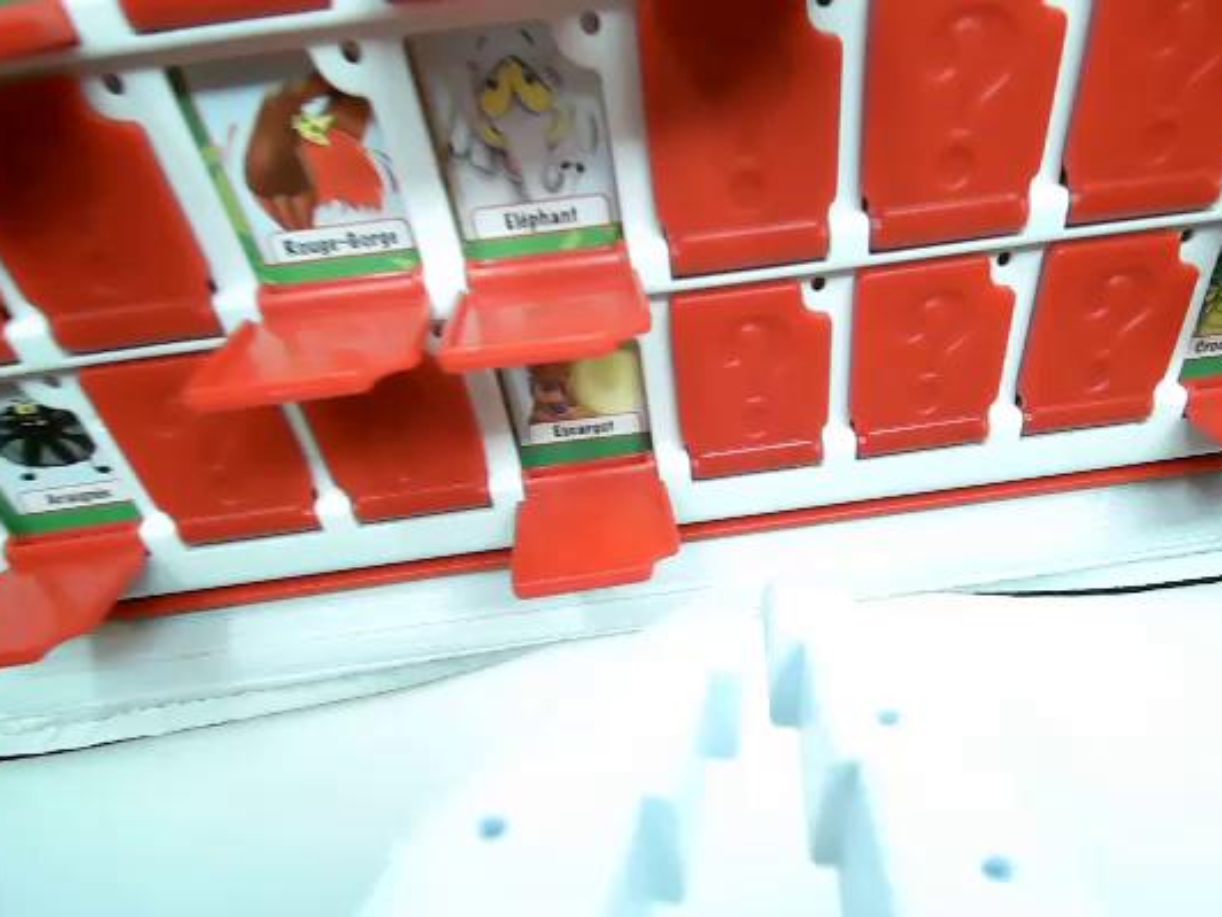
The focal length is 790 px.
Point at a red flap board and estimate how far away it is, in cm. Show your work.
Location: (692, 322)
Edge pixels: (675, 386), (829, 371)
Size in pixels = sqrt((829 - 675)**2 + (386 - 371)**2) = 155 px
True size ~ 2.8 cm
Distance from the camera = focal length * true size / size in pixels = 790 * 2.8 / 155 = 14.3 cm
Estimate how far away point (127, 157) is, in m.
0.11
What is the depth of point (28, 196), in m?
0.11
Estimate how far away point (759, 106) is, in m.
0.11
